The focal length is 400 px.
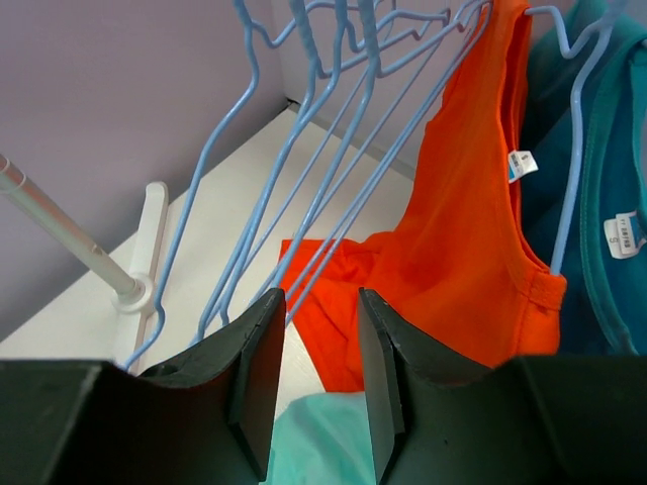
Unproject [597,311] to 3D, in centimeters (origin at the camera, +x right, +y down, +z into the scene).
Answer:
(16.8, 4.3, 23.8)

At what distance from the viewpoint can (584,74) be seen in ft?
0.900

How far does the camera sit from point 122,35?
471mm

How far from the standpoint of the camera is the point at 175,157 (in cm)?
63.8

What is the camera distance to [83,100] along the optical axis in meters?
0.477

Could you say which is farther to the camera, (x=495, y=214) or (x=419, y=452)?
(x=495, y=214)

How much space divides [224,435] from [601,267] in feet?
0.862

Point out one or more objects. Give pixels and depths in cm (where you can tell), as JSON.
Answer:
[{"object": "white collar label", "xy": [523, 165], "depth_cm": 23.9}, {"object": "orange-red shirt", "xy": [455, 232], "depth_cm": 31.4}, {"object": "hangers", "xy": [339, 152]}, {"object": "teal shirt", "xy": [596, 202], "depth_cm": 26.0}]

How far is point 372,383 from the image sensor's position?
114 millimetres

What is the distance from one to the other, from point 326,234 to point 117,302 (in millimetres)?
297

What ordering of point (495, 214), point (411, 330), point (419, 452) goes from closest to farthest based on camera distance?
1. point (419, 452)
2. point (411, 330)
3. point (495, 214)

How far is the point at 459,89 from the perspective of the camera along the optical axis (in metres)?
0.387

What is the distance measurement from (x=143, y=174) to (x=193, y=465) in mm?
617

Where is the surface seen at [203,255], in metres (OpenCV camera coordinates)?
(-0.170, 0.021, 0.583)

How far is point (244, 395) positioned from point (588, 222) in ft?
0.884

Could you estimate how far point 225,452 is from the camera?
7.0 centimetres

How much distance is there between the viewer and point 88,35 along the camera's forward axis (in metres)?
0.442

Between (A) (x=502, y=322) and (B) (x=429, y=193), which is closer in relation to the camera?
(A) (x=502, y=322)
